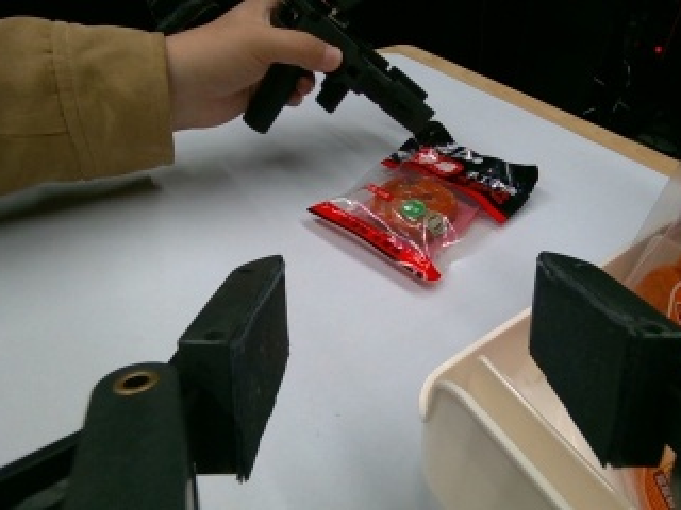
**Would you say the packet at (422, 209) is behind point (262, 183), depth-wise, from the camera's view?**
no

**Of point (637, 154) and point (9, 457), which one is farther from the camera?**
point (637, 154)

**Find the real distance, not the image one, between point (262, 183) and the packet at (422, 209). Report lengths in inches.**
5.5 inches

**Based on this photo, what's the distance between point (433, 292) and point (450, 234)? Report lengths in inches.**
2.0 inches

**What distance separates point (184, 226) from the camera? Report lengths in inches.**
13.6 inches

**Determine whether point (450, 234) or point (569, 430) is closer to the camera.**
point (569, 430)

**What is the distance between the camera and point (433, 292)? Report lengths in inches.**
11.3 inches

